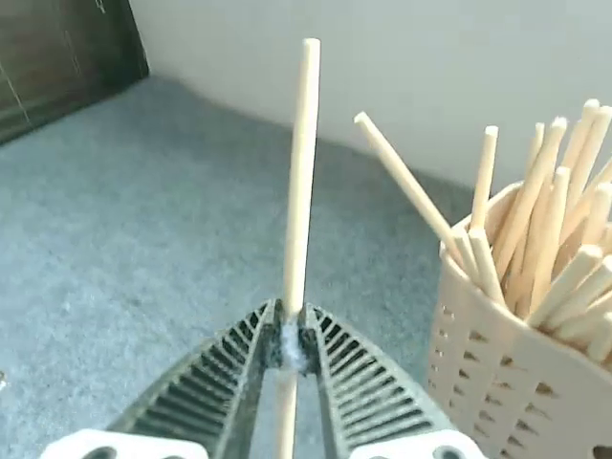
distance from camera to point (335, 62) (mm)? 464
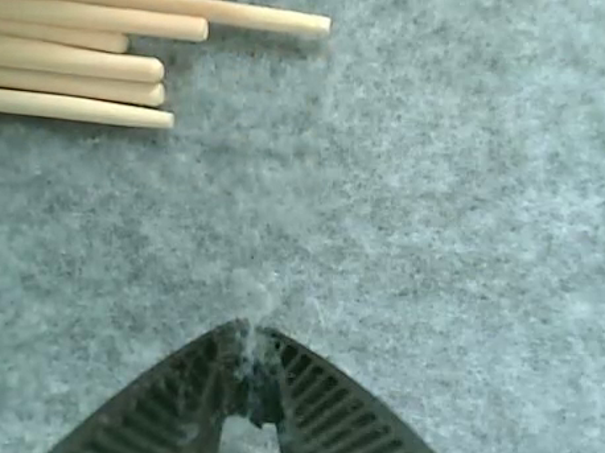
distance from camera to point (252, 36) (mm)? 149
